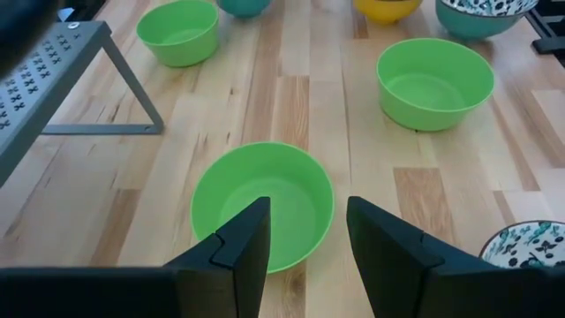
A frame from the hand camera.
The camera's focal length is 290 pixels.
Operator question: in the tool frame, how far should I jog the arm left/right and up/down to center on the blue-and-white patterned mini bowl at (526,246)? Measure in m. It's 0.17 meters right and 0.07 meters down.
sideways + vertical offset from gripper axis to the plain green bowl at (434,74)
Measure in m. Move 0.18 meters right and 0.04 meters up.
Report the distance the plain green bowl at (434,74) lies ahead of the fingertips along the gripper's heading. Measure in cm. 28 centimeters.
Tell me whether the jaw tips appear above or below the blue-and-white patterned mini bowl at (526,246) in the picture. In the picture, the jaw tips are above the blue-and-white patterned mini bowl at (526,246).
